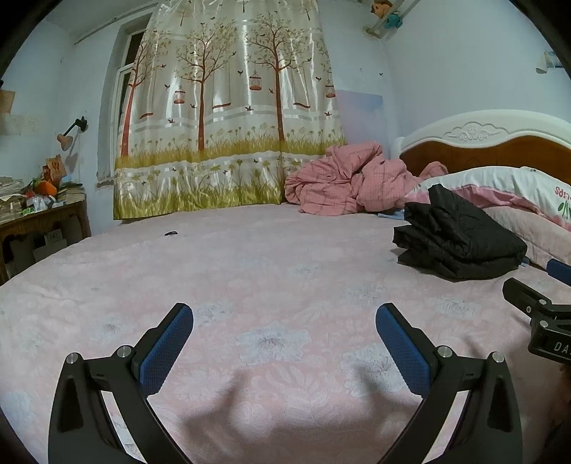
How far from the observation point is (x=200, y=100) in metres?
1.170

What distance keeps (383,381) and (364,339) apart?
67mm

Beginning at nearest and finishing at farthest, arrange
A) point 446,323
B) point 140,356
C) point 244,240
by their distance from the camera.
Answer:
point 140,356 < point 446,323 < point 244,240

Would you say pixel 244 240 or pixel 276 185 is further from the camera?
pixel 276 185

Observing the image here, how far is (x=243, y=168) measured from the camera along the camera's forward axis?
1.265 m

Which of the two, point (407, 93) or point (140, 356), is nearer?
point (140, 356)

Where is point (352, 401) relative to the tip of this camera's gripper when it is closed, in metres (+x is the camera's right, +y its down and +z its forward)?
(0.055, 0.098, 0.009)

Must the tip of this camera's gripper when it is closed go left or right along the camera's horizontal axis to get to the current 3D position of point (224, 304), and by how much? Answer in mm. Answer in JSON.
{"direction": "left", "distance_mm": 93}

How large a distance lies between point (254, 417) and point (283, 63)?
5.471 feet

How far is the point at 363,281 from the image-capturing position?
364 millimetres

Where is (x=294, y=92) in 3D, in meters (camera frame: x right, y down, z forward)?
(0.058, -0.977, 1.205)

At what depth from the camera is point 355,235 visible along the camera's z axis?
64.9 centimetres

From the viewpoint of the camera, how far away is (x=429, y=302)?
263mm

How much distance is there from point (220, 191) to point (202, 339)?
1.198 m

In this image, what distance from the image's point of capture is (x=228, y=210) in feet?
3.905

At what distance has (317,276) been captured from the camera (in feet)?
1.316

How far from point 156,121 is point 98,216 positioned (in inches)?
33.72

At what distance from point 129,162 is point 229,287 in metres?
1.257

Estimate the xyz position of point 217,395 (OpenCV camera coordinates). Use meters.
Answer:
(-0.060, 0.137, 0.152)

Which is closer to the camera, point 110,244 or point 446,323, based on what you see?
point 446,323

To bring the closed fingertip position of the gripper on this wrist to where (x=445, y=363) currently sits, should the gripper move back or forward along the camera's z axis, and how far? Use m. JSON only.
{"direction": "back", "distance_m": 0.076}

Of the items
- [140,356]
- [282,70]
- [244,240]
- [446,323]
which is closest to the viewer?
[140,356]

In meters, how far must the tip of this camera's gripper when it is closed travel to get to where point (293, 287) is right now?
0.239

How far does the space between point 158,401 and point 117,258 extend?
557mm

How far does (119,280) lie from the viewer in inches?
15.04

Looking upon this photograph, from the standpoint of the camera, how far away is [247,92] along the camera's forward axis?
109.4cm

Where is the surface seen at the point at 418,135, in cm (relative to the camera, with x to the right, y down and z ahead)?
(86.9, -68.5, 111.9)
